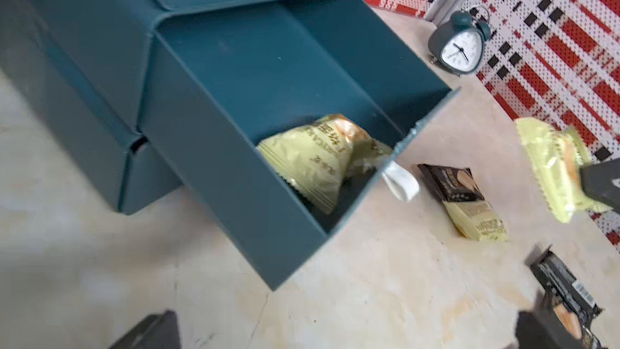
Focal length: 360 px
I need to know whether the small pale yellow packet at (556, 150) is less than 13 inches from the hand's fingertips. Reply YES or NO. YES
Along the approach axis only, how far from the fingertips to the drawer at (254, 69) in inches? approx. 7.6 inches
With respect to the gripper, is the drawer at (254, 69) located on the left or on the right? left
